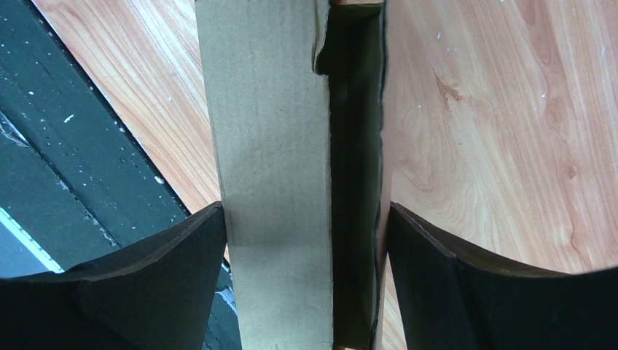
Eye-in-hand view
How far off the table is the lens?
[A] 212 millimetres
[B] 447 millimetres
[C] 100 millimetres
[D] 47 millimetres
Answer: A
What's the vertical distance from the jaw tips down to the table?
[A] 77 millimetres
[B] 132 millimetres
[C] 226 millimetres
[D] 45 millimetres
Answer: A
